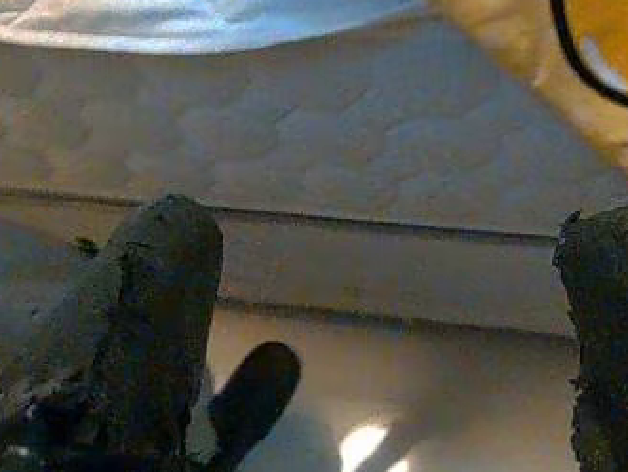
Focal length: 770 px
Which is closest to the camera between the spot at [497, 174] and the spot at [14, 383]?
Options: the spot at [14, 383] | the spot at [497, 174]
the spot at [14, 383]
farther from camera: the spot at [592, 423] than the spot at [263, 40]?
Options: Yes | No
No
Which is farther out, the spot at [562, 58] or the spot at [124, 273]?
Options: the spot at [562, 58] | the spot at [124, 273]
the spot at [562, 58]
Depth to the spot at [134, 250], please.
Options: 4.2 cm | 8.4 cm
8.4 cm
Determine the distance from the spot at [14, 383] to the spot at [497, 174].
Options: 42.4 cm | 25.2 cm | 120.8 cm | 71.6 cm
42.4 cm
